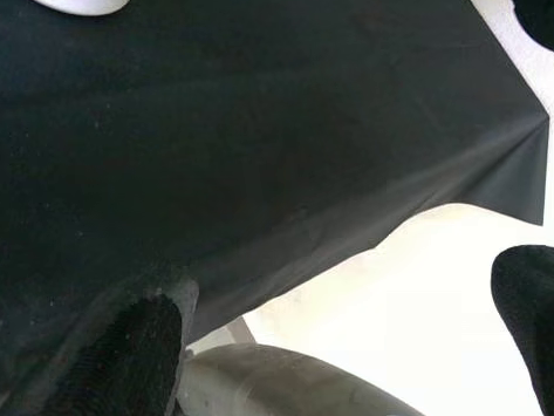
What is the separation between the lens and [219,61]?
36.4 cm

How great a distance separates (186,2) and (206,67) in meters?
0.054

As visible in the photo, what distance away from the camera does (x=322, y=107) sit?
1.375ft

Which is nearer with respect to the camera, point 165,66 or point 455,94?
point 165,66

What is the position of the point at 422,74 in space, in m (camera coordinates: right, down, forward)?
(0.164, -0.151, 0.535)

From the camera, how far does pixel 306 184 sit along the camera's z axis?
37.7cm

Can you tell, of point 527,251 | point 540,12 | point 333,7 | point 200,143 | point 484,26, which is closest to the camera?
point 527,251

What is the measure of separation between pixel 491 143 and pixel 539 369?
540mm

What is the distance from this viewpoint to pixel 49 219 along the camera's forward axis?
0.255 metres

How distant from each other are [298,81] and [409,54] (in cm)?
19.1

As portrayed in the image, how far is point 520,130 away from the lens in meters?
0.613

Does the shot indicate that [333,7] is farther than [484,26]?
No

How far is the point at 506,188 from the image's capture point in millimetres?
655

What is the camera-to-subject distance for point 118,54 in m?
0.311

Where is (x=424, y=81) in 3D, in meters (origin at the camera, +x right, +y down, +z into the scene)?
(0.166, -0.142, 0.531)

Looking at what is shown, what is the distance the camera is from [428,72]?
0.544 m

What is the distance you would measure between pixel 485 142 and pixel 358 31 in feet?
0.664

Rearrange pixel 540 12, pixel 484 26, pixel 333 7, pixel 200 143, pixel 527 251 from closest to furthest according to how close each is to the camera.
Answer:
pixel 527 251 → pixel 540 12 → pixel 200 143 → pixel 333 7 → pixel 484 26

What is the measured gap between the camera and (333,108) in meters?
0.426

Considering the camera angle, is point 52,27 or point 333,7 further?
point 333,7

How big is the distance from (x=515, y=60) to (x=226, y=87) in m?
0.481

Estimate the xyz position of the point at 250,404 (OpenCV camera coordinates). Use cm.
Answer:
(-2.1, 15.5, 37.6)

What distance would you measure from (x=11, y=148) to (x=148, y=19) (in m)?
0.135
